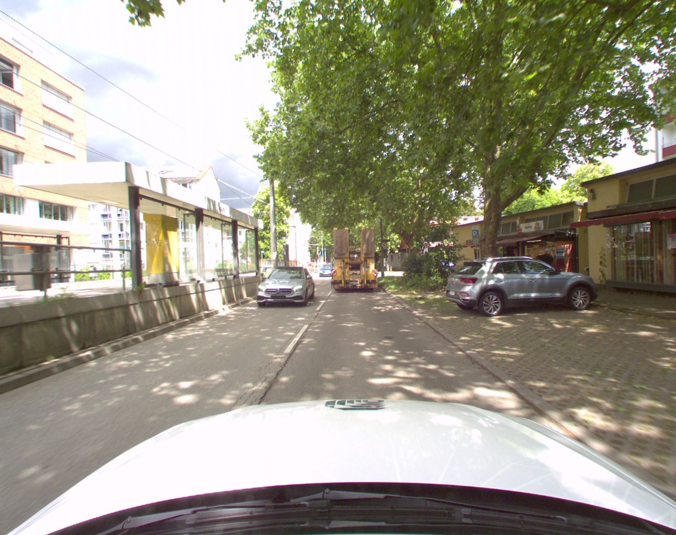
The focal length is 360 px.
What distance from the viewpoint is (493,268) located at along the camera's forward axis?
9.83m

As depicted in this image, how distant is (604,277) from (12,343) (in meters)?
17.0

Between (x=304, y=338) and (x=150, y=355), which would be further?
(x=304, y=338)

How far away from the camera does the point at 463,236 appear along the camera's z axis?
28.8 m

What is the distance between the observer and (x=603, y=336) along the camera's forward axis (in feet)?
21.9

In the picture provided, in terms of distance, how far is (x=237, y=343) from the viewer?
7352 millimetres

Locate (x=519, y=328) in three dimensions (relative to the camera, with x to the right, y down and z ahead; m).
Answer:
(4.02, 1.34, 7.92)

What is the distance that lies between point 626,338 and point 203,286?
35.5 feet

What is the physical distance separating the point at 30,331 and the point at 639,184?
17.0 m

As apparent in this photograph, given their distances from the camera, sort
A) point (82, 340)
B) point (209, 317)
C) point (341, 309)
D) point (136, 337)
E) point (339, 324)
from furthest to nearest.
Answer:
point (341, 309) > point (209, 317) > point (339, 324) > point (136, 337) > point (82, 340)

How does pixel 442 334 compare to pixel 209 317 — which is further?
pixel 209 317

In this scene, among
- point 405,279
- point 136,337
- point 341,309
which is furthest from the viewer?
point 405,279

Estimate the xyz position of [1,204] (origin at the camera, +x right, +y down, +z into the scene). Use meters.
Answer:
(-21.88, -4.02, 24.30)

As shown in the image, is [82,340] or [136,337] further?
[136,337]

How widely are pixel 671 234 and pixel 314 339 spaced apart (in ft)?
35.4

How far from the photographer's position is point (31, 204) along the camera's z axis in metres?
24.6

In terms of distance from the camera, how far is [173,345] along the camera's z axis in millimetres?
7312

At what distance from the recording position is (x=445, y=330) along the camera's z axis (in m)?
8.30

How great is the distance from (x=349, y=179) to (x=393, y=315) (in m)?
4.45

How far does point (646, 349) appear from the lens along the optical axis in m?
5.66

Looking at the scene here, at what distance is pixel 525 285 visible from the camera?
32.0ft

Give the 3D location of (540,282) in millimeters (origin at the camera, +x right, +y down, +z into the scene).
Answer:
(5525, 400, 9744)

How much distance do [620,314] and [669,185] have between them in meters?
5.65
